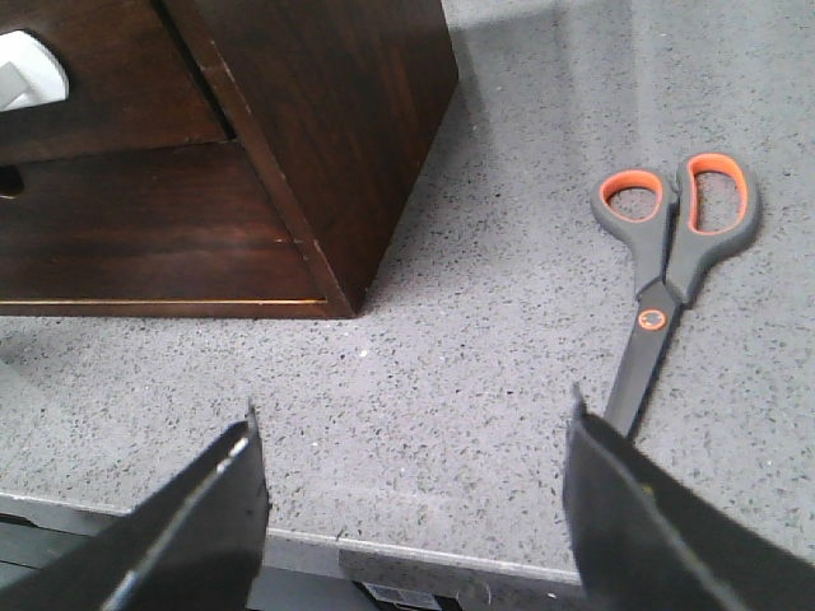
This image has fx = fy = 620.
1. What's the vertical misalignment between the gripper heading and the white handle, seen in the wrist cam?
6.4 cm up.
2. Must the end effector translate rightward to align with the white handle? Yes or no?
No.
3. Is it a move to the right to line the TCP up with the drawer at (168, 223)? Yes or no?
No.
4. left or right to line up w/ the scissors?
Right.
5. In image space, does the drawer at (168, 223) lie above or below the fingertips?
Above.
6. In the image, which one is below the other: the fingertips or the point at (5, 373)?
The fingertips.
